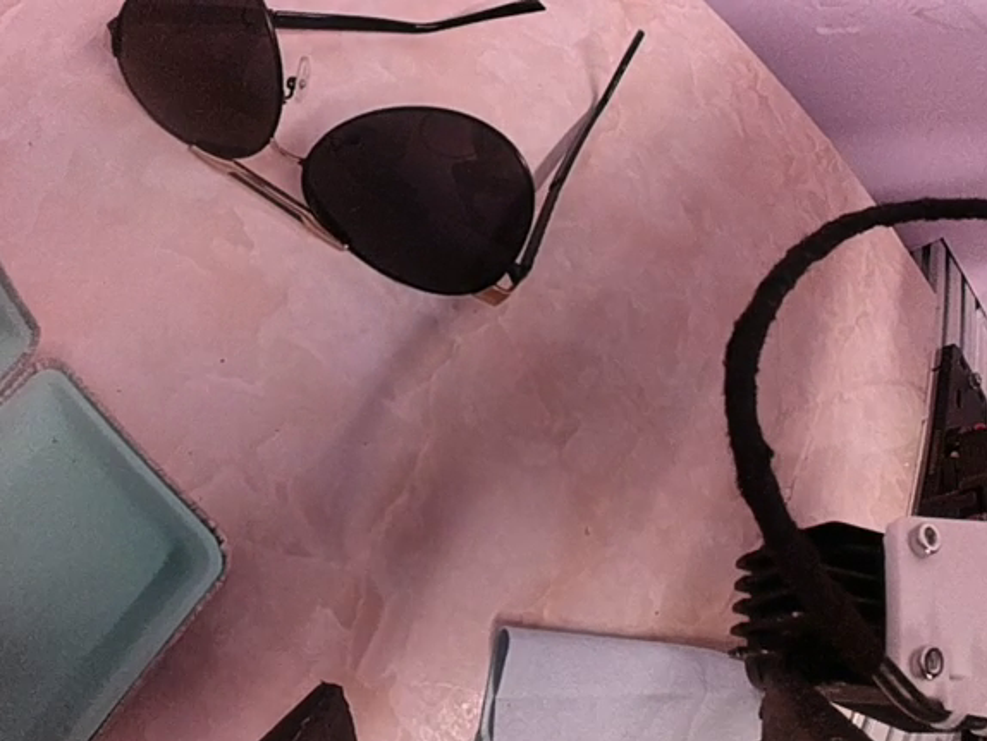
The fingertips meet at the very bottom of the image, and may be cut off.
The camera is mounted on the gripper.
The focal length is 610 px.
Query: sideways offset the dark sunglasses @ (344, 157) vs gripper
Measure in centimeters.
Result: Something like 5.5 centimeters to the left.
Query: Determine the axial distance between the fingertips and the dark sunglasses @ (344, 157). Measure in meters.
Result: Estimated 0.097 meters.
